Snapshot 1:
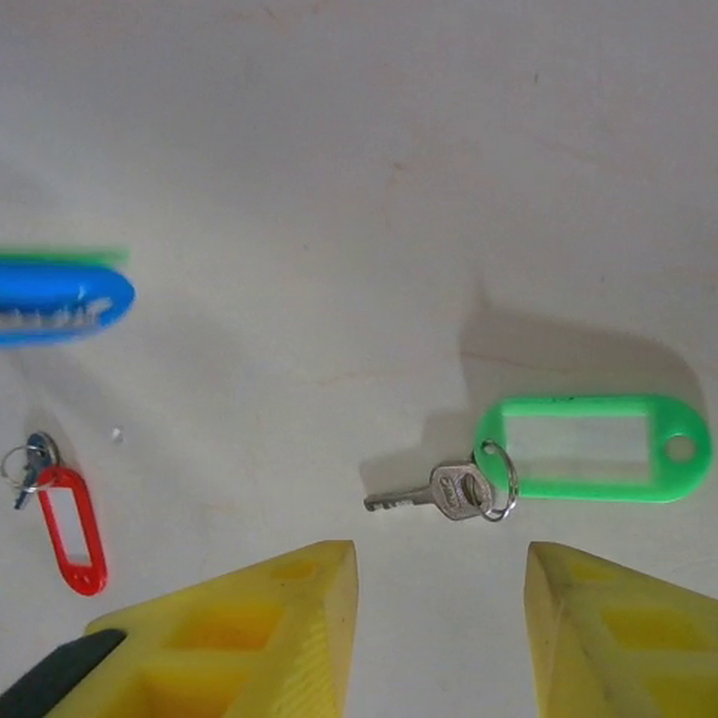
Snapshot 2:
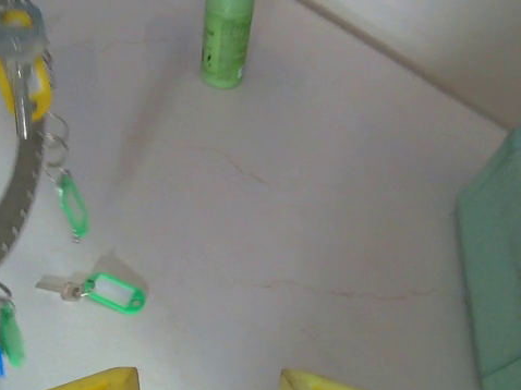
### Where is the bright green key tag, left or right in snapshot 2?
left

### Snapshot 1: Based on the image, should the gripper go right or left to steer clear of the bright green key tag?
left

